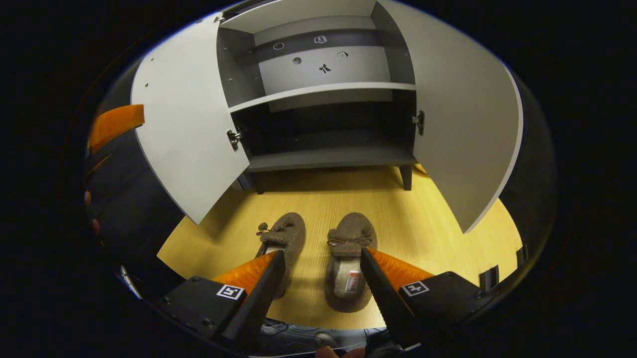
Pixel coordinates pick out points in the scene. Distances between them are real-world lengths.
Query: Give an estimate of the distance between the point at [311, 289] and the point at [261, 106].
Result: Just about 68.9 cm.
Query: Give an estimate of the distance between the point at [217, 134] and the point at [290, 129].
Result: Just about 42.2 cm.
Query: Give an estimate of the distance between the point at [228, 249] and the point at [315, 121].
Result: Just about 63.9 cm.
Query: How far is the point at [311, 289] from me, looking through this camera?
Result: Its depth is about 24.8 cm.
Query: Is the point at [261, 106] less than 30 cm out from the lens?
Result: no
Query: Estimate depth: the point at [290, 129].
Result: I'd estimate 68.4 cm.
